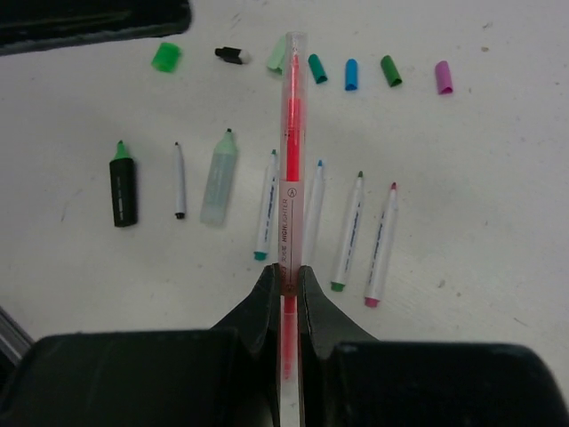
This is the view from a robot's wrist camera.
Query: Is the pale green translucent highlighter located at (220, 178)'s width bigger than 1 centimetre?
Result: yep
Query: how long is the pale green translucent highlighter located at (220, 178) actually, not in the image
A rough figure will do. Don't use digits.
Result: ten centimetres
